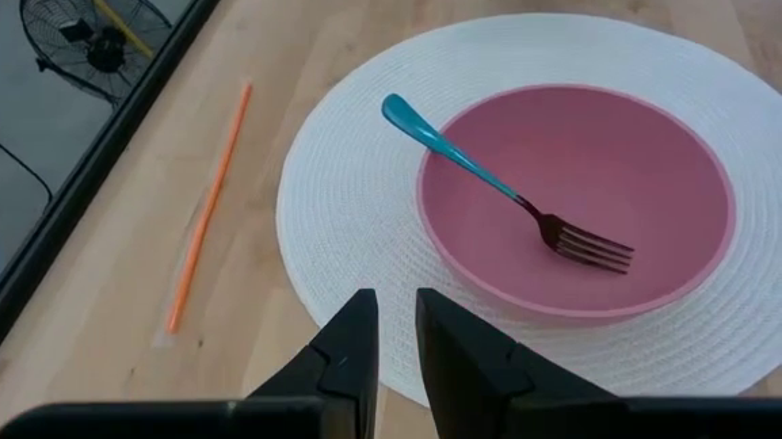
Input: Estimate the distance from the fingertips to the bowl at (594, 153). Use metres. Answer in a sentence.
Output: The bowl at (594, 153) lies roughly 0.220 m from the fingertips.
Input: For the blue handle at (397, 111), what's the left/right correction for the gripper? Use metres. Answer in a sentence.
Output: To be in line with the blue handle at (397, 111), the fingertips should slide 0.015 m to the right.
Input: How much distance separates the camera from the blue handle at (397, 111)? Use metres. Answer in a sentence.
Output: The blue handle at (397, 111) appears at a camera distance of 0.247 m.
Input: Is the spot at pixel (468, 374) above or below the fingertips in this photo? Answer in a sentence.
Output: The spot at pixel (468, 374) appears below the fingertips in the photo.
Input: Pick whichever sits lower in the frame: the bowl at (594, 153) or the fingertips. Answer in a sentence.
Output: The fingertips are lower in the frame.
